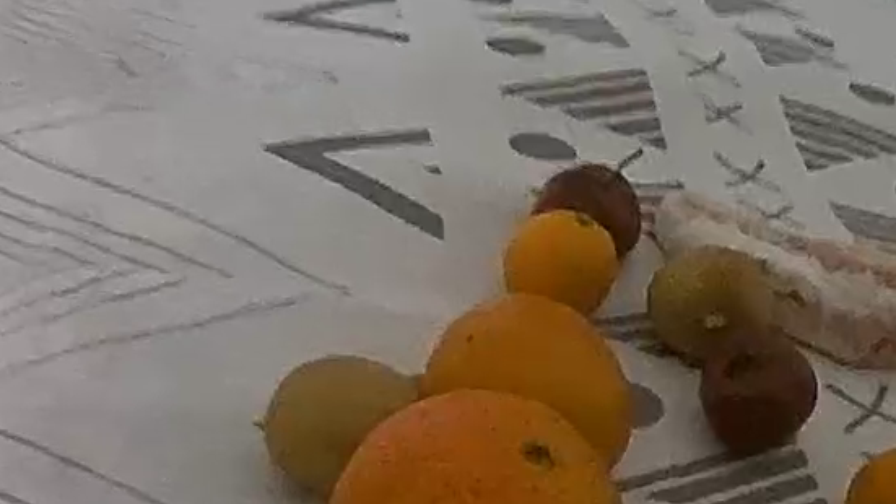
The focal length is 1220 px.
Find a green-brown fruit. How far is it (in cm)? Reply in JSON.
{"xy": [708, 296], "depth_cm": 26.0}
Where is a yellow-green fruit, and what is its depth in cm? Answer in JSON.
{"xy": [329, 407], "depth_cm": 20.4}
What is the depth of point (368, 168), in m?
0.296
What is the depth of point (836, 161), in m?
0.366
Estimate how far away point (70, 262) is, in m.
0.243
